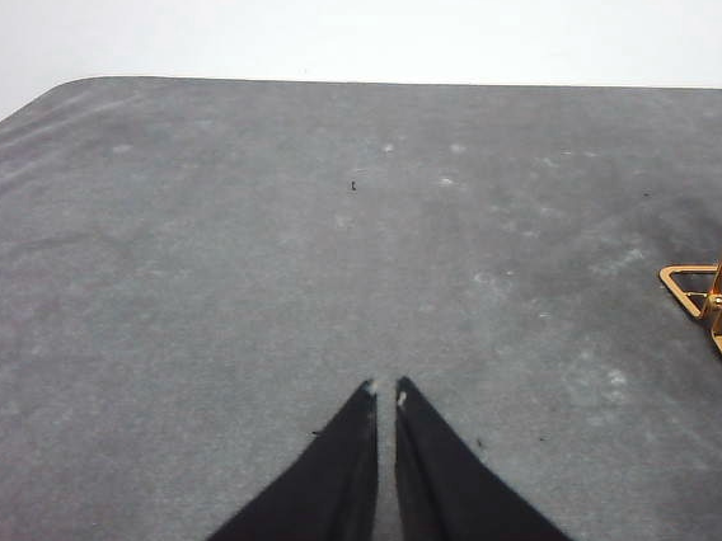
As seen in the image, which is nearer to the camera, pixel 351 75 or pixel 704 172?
pixel 704 172

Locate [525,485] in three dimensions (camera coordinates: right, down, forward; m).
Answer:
(0.068, 0.089, 0.239)

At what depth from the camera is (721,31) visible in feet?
2.102

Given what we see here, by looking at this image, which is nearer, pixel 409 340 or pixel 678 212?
pixel 409 340

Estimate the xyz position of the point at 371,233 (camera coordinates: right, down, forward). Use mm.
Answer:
(8, -27, 408)

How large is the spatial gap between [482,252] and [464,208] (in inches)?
2.39

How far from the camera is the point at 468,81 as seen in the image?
689 millimetres

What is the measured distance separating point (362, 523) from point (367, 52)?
651mm

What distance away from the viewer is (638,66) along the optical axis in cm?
66.8

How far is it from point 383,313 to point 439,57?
44.6 cm

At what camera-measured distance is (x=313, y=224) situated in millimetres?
418

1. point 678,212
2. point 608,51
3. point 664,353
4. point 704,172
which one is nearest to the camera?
point 664,353

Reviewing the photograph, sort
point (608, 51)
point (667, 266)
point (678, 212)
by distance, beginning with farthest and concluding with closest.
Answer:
1. point (608, 51)
2. point (678, 212)
3. point (667, 266)

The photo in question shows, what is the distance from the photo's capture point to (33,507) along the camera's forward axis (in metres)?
0.235

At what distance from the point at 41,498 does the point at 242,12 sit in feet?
1.869

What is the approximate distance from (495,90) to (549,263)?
0.369 m

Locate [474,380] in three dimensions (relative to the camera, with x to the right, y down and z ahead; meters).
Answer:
(0.057, 0.055, 0.289)

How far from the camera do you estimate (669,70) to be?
66.9 centimetres

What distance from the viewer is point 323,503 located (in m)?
0.078

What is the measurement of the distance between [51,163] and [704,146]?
0.591m

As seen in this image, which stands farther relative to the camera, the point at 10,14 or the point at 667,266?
the point at 10,14

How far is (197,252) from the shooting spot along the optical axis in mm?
388

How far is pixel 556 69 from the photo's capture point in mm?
675
